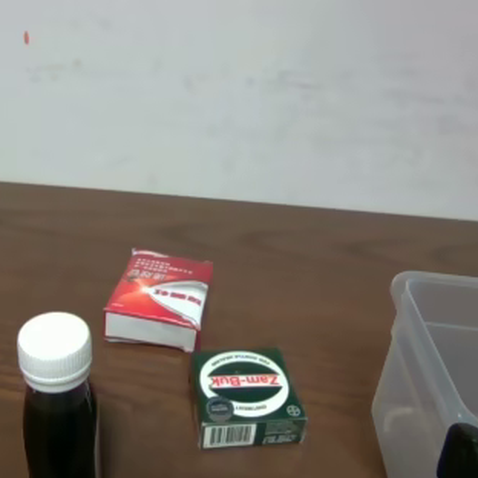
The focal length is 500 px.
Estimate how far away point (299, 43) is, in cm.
52.1
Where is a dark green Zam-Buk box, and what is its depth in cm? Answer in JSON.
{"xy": [247, 405], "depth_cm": 29.5}
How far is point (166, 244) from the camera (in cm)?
51.1
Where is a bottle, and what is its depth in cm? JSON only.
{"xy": [60, 422], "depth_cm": 20.8}
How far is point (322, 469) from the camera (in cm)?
29.0
